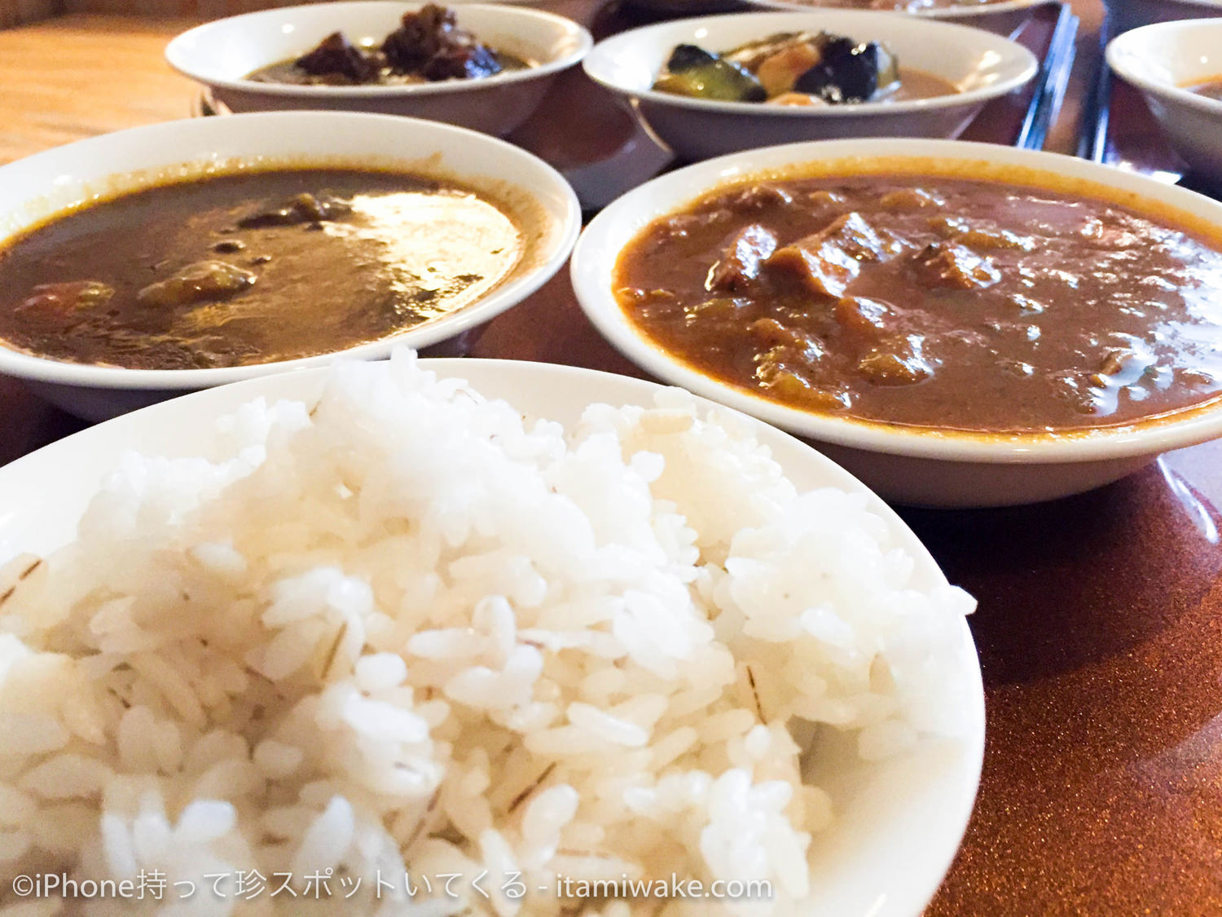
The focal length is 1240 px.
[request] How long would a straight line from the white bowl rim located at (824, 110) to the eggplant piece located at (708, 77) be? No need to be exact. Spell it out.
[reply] six centimetres
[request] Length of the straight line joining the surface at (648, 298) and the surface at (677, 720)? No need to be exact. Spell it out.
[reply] twelve centimetres
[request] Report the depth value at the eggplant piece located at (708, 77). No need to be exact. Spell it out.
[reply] forty centimetres
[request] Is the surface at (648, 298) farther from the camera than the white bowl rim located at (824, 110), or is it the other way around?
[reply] the white bowl rim located at (824, 110)
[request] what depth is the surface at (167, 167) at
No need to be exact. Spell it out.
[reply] thirty-four centimetres
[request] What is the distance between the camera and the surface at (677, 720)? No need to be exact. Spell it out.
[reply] twenty centimetres
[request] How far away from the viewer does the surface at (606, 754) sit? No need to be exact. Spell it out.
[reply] nineteen centimetres
